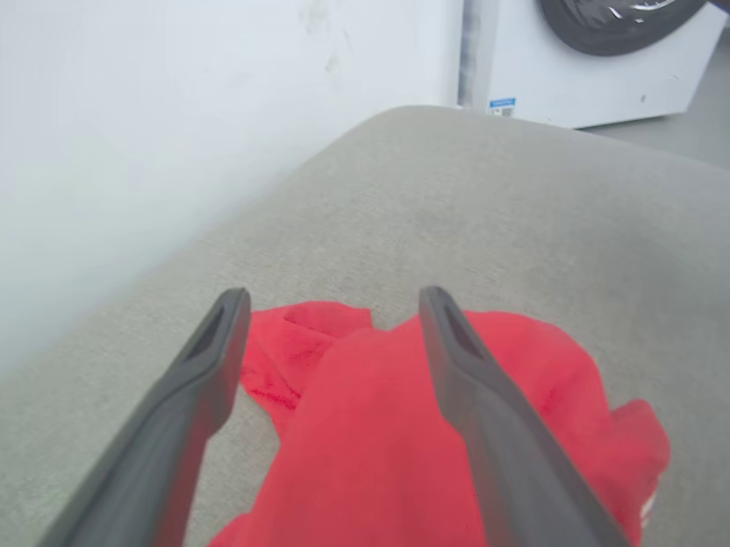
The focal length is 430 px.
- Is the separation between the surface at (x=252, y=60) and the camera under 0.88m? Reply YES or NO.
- YES
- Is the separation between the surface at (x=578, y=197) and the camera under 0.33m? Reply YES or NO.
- NO
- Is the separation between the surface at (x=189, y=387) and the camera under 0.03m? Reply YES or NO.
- NO
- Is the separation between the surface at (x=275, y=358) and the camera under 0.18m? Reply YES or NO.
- NO
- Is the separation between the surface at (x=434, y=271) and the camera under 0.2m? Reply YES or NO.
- NO
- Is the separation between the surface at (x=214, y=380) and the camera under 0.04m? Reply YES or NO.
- NO
